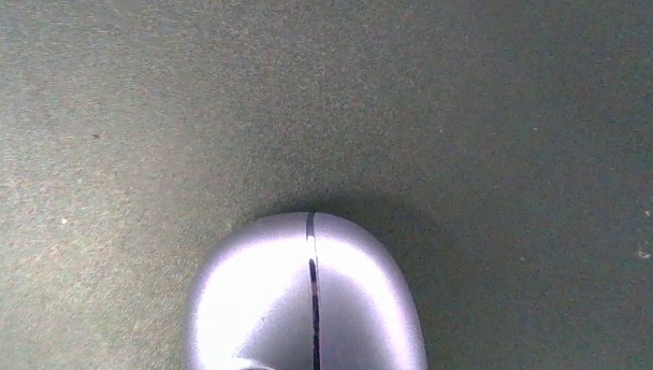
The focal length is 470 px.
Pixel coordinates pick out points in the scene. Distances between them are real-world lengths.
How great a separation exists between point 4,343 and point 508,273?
0.122 meters

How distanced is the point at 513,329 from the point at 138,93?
0.105 metres

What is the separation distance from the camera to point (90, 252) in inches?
4.18

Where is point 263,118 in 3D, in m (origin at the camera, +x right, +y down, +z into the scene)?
(-0.015, -0.015, 0.106)

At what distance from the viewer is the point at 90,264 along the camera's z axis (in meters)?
0.107

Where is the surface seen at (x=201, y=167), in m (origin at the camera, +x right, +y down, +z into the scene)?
(-0.029, -0.004, 0.106)

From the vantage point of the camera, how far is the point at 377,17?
0.105 metres

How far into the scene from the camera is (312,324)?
8.5cm

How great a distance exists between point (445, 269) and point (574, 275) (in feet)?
0.104

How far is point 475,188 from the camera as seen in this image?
11.1cm

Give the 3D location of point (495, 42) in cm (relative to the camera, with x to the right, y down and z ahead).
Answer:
(3.9, -3.3, 10.8)

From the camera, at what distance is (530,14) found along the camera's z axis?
0.354 feet

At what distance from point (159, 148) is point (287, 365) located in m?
0.056

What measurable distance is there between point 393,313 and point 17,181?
0.089 m

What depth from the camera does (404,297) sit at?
0.094 metres

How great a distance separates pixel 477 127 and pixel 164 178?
0.073 m

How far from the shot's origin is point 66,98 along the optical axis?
0.102 m

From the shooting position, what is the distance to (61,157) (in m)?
0.103
